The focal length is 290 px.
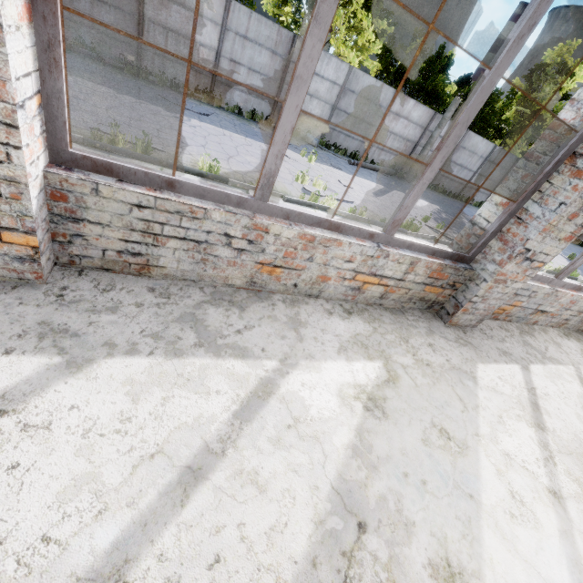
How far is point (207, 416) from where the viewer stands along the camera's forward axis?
5.50 feet

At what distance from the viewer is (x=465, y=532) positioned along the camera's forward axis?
1.75 m

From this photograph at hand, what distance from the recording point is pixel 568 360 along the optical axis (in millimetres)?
4191

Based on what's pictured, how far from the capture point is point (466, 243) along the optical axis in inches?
136

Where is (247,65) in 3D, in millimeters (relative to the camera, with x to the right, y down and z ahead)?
(-2011, -10302, 13266)

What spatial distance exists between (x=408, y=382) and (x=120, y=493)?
2.18 meters

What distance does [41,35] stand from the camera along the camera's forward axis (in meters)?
1.38

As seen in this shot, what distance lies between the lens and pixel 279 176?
9.35 m

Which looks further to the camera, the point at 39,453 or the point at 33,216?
the point at 33,216

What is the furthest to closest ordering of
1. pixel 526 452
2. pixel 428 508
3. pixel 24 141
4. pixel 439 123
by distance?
pixel 439 123
pixel 526 452
pixel 428 508
pixel 24 141

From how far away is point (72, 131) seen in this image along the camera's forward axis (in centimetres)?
628

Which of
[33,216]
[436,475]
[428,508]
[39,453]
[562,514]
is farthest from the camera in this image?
[562,514]

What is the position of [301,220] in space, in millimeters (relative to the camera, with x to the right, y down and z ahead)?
(80, -588, 2430)

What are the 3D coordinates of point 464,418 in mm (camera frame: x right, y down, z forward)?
(1464, 1078, 2473)

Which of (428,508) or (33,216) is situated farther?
(428,508)

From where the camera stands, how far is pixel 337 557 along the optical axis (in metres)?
1.42

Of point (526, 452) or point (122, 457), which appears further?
point (526, 452)

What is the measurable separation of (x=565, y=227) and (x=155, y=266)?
3795mm

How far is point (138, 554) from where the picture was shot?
1172 millimetres

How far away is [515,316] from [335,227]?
11.6ft

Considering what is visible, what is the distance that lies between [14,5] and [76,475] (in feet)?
6.50

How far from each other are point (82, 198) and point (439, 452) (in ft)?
9.69

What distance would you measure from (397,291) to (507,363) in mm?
1650
